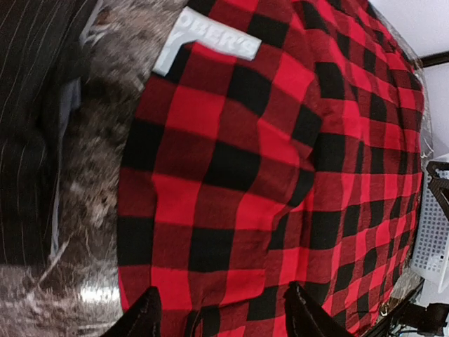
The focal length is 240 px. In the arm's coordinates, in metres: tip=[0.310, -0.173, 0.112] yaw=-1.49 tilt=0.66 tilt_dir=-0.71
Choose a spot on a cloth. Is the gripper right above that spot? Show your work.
Cloth: at (41, 55)
Where the gripper would land: (165, 245)
Gap right in the picture ≈ -0.084 m
Gap up in the picture ≈ 0.114 m
Picture right, in the arm's axes = (cos(yaw), sin(yaw)) = (cos(-1.49), sin(-1.49)) = (0.081, -0.997)
Picture up, in the arm's axes = (-sin(yaw), cos(yaw)) = (0.997, 0.081)
Move = gap right × picture right + gap up × picture up = -0.084 × (0.081, -0.997) + 0.114 × (0.997, 0.081) = (0.107, 0.093) m
Goal = tip + move = (0.310, -0.173) + (0.107, 0.093) = (0.417, -0.080) m
Length of the move = √(0.107² + 0.093²) = 0.142 m
Lined up (within 0.02 m)? 0.142 ≥ 0.02, so no
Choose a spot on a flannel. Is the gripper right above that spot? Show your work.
Flannel: at (270, 173)
Where the gripper would land: (165, 245)
Gap right in the picture ≈ 0.077 m
Gap up in the picture ≈ 0.052 m
Picture right, in the arm's axes = (cos(yaw), sin(yaw)) = (cos(-1.49), sin(-1.49)) = (0.081, -0.997)
Picture up, in the arm's axes = (-sin(yaw), cos(yaw)) = (0.997, 0.081)
Move = gap right × picture right + gap up × picture up = 0.077 × (0.081, -0.997) + 0.052 × (0.997, 0.081) = (0.058, -0.073) m
Goal = tip + move = (0.310, -0.173) + (0.058, -0.073) = (0.368, -0.246) m
Length of the move = √(0.058² + (-0.073)²) = 0.093 m
Lined up (within 0.02 m)? 0.093 ≥ 0.02, so no
